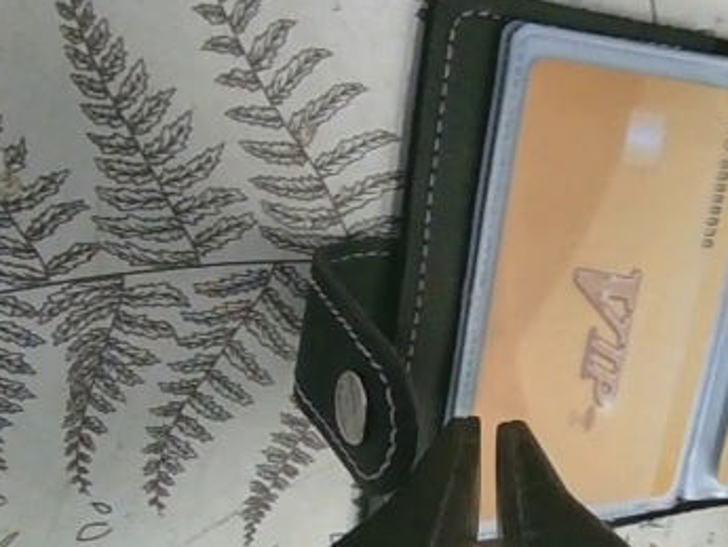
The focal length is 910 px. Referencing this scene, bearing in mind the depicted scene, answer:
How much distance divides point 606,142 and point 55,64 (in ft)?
0.285

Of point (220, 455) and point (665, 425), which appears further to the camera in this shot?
point (665, 425)

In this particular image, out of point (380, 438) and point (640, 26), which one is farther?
point (640, 26)

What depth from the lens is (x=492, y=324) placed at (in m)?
0.157

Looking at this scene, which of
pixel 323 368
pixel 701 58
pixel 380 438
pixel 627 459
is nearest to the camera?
pixel 380 438

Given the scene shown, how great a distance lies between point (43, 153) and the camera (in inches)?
5.25

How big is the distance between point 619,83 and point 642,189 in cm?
2.0

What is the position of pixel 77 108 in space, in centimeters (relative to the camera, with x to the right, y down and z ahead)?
(-3.9, -2.2, 13.3)

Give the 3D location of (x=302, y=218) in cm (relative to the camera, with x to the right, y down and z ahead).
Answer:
(-0.9, -0.9, 15.0)

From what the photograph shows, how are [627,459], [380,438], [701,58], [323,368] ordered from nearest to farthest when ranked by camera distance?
[380,438] → [323,368] → [701,58] → [627,459]

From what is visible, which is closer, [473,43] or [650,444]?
[473,43]

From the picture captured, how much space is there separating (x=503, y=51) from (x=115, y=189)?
0.206 feet

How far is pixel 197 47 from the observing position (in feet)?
0.448

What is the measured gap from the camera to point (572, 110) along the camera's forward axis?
0.495 feet

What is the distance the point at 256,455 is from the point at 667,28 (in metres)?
0.105

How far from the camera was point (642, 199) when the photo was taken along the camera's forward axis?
6.38 inches

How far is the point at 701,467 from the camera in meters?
0.189

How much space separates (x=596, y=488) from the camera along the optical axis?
0.587 ft

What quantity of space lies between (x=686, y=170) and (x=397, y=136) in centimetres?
5.6

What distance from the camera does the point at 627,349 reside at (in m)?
0.171

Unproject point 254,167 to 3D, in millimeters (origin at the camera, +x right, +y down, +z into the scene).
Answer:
(-16, -16, 144)

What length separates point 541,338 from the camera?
162 mm

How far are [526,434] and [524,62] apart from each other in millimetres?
59
